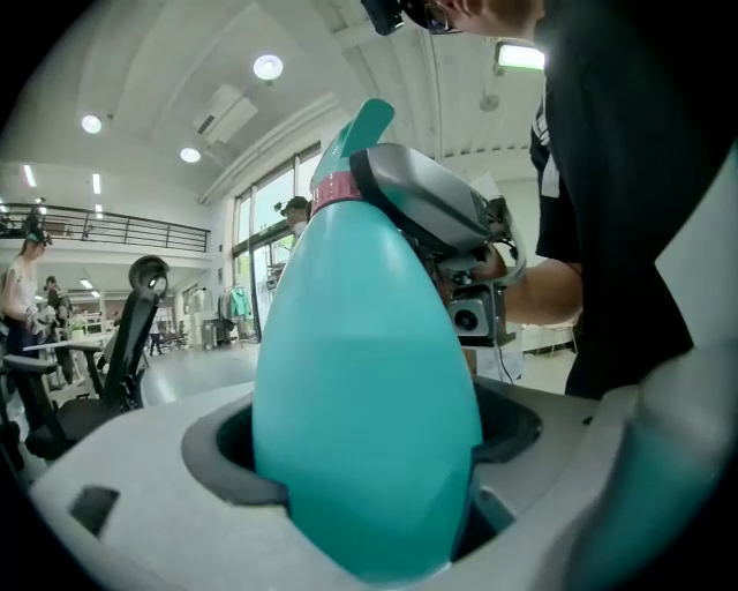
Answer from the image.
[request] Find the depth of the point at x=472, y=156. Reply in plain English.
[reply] About 2.13 m.
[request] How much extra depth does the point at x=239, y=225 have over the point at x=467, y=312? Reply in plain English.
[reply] Something like 4.33 m.
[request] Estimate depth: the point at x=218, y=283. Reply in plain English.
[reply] Around 4.27 m.
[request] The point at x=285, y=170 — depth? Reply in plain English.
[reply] Roughly 3.81 m from the viewpoint.
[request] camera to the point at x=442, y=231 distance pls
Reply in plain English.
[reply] Depth: 0.07 m.
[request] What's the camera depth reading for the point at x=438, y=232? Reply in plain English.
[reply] Estimated at 0.08 m.
